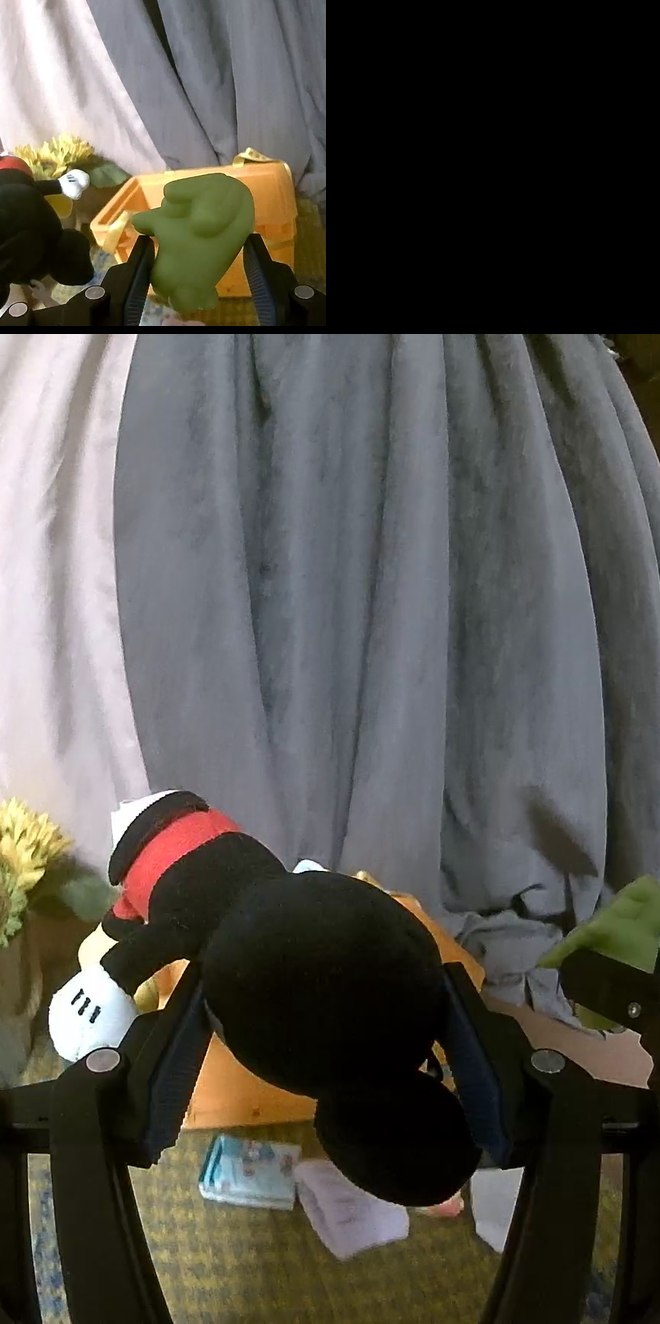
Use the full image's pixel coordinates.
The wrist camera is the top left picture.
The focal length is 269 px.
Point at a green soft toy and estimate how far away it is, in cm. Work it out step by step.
Location: (199, 241)
Edge pixels: (155, 256), (254, 225)
Apparent size = √((254 - 155)² + (256 - 225)²) = 104 px
Physical size ≈ 4.0 cm
Distance from the camera = focal length · physical size / apparent size = 269 · 4.0 / 104 = 10.3 cm
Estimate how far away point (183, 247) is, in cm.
9.5
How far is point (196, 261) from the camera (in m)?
0.095
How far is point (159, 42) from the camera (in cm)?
41.5
